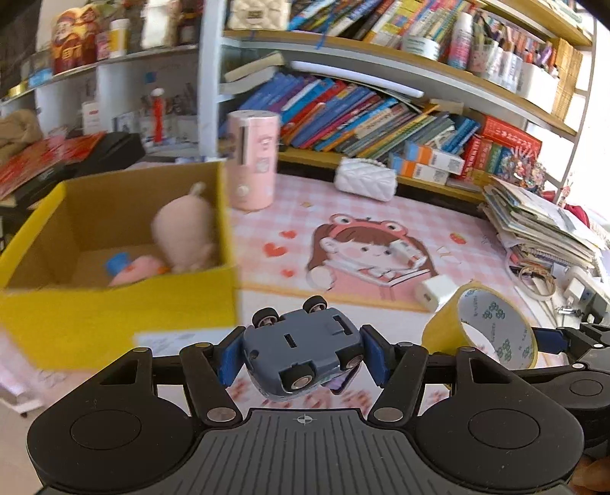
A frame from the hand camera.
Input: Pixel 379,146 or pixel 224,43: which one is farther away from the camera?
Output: pixel 379,146
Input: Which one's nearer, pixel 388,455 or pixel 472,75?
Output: pixel 388,455
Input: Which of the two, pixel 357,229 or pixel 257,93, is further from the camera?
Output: pixel 257,93
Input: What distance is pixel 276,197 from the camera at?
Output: 522 millimetres
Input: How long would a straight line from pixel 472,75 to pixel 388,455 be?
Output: 672 millimetres
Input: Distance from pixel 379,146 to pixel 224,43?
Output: 441 millimetres
